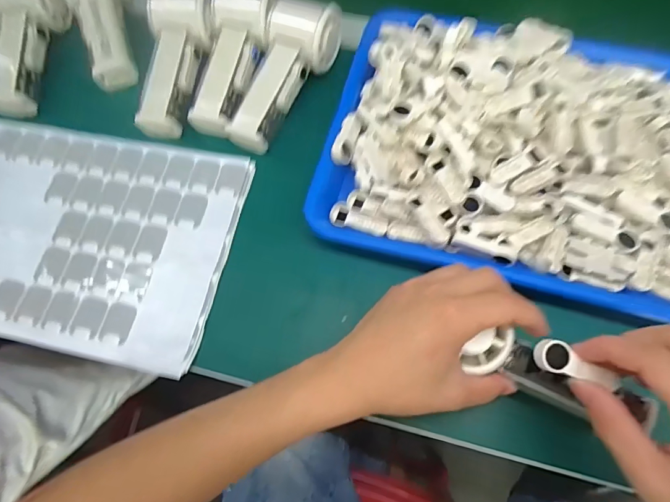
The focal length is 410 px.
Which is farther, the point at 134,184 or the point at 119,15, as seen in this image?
the point at 119,15

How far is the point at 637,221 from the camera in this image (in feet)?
1.079

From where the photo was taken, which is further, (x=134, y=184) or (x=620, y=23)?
(x=620, y=23)

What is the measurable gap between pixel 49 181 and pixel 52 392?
0.355m

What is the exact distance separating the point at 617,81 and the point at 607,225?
0.464ft

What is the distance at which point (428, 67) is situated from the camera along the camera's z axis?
0.365 metres

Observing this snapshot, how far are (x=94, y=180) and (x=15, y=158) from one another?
0.290 ft

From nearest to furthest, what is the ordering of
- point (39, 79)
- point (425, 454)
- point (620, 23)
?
point (39, 79), point (620, 23), point (425, 454)

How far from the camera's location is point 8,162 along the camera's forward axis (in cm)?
40.2

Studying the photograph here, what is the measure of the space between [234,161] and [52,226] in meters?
0.175

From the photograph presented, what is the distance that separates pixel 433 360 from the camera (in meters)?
0.233

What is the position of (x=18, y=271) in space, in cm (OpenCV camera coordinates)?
(-28.6, 1.9, 37.1)

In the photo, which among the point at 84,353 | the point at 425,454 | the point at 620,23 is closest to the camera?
the point at 84,353

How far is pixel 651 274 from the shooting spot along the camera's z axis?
1.021 ft

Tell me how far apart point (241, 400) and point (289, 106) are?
0.882ft

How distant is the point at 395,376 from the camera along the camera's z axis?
236mm

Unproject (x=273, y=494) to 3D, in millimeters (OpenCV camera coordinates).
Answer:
(-66, 261, 433)

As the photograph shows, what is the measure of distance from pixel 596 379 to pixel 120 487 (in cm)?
28.8

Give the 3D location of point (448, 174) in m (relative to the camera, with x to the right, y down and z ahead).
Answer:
(0.096, -0.064, 0.345)

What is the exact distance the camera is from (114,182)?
0.387 metres

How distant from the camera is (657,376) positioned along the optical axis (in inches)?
7.93

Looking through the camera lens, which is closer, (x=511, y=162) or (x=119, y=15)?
(x=511, y=162)

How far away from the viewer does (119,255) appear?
360mm
